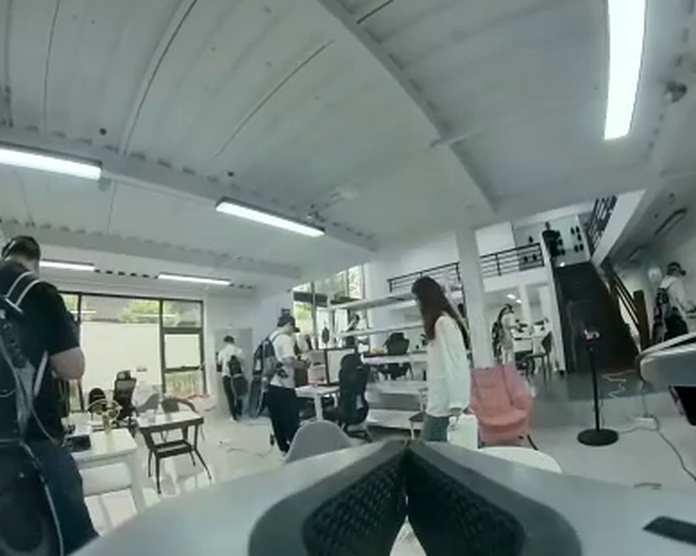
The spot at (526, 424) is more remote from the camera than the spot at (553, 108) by 25 centimeters.
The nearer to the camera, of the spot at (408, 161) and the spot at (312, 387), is the spot at (408, 161).
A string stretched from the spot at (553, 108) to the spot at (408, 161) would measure 137 centimeters.
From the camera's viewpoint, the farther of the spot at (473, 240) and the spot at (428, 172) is the spot at (473, 240).
